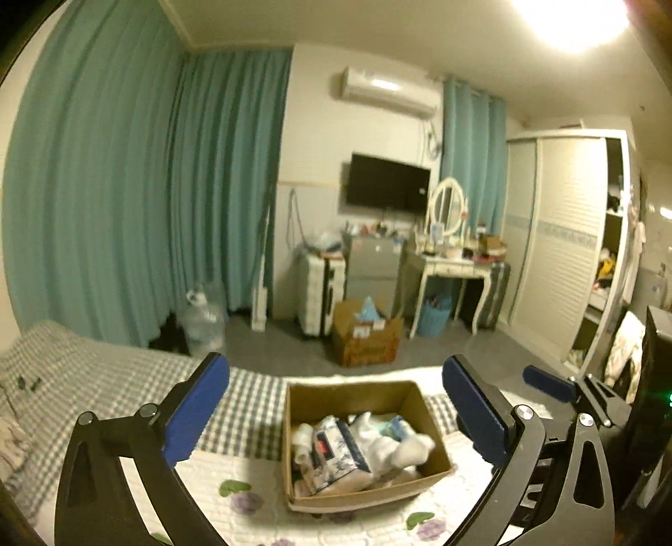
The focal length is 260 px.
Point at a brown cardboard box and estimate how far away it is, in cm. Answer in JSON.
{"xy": [360, 344], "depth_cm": 161.1}
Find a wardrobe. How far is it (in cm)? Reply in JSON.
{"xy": [549, 279], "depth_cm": 169.1}
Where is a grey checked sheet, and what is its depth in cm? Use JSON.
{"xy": [120, 380], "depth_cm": 38.9}
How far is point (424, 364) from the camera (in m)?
1.72
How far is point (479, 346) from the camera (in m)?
1.97
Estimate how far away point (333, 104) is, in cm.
177.1
